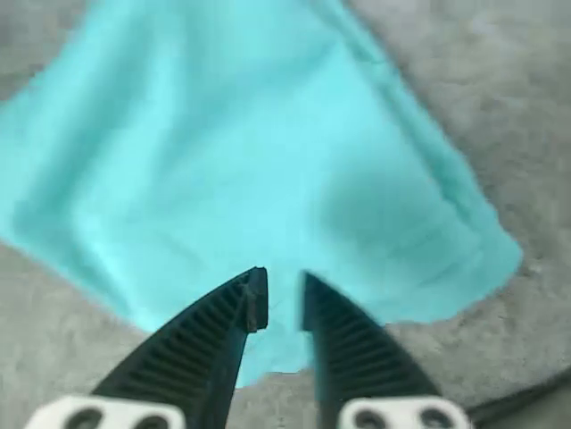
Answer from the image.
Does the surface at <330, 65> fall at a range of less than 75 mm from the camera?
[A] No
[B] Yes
[A] No
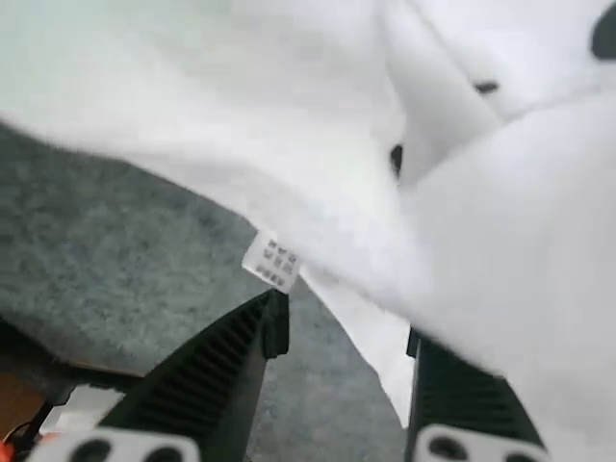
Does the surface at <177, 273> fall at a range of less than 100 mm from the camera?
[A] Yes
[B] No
[B] No
